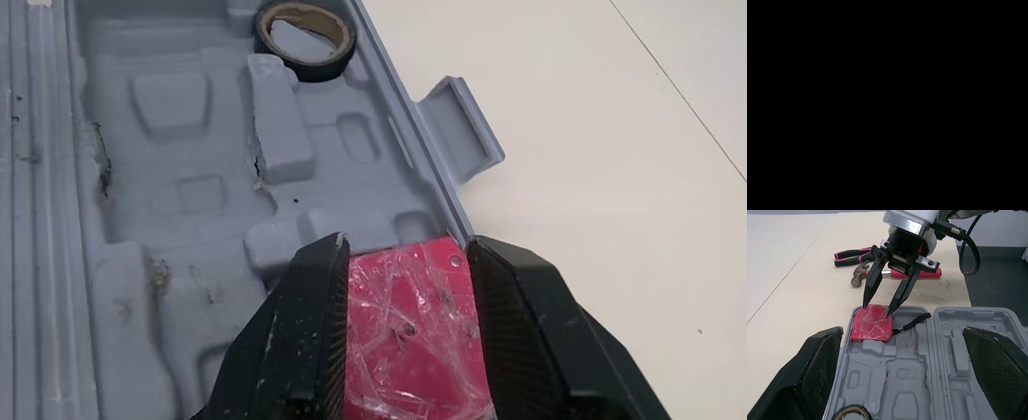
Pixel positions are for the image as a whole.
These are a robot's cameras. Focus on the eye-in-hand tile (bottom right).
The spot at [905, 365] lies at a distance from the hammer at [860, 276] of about 0.207 m.
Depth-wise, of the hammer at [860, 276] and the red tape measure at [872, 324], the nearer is the red tape measure.
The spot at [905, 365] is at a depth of 0.226 m.
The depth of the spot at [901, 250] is 0.199 m.
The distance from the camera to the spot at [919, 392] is 0.203 m.
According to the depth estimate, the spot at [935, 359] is 0.215 m from the camera.
